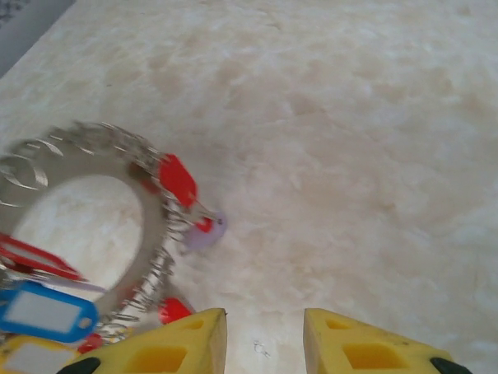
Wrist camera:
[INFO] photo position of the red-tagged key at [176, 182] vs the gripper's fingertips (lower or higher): higher
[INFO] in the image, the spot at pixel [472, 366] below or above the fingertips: below
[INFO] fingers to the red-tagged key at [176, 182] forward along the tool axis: 13.3 cm
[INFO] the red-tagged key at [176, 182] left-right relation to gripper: left
